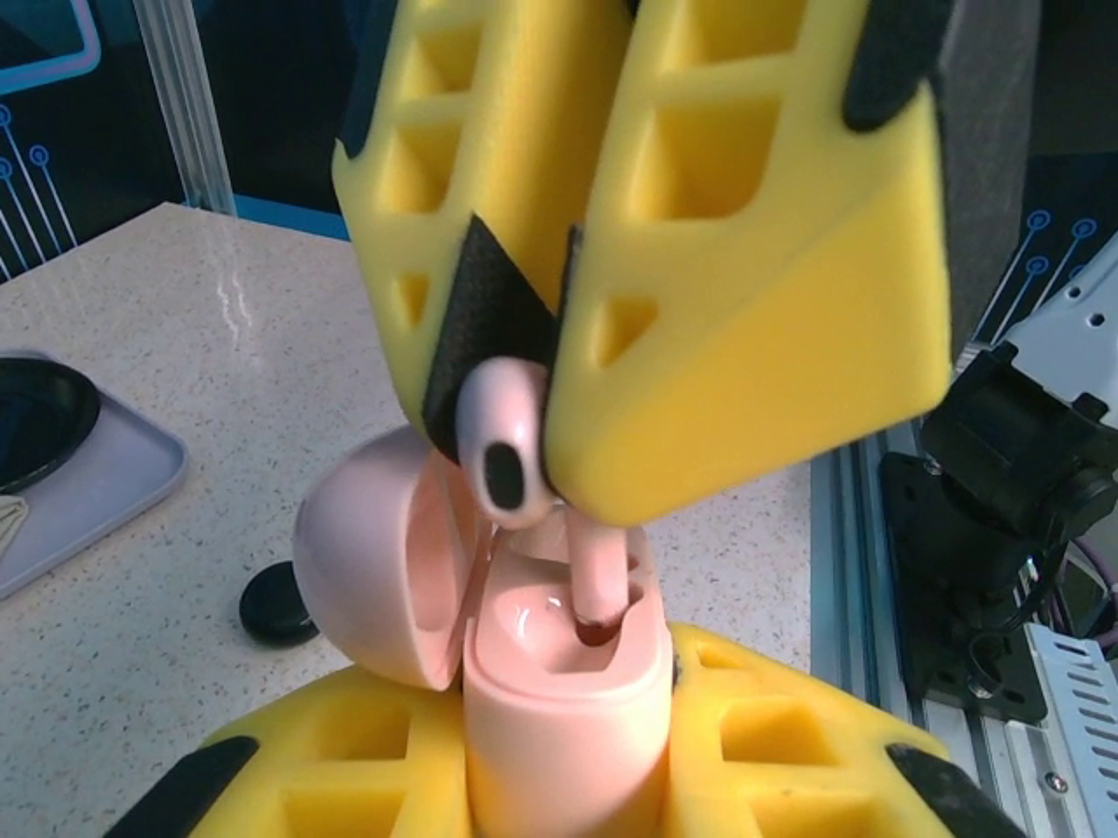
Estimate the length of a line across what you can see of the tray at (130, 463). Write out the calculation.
Physical size ≈ 13.0 cm
Opposite edges: (18, 589), (153, 422)
Apparent size = √((153 - 18)² + (589 - 422)²) = 215 px
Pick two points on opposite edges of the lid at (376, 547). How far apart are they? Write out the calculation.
Physical size ≈ 1.8 cm
Opposite edges: (296, 528), (471, 571)
Apparent size = √((471 - 296)² + (571 - 528)²) = 180 px
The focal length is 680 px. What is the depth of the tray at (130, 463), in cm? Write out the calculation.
Depth = focal length × physical size / apparent size = 680 × 13.0 / 215 = 41.1 cm
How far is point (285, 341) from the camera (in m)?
0.565
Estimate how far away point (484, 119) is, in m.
0.065
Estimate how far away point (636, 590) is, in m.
0.073
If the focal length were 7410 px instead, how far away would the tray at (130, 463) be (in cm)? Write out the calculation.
Depth = focal length × physical size / apparent size = 7410 × 13.0 / 215 = 448.0 cm
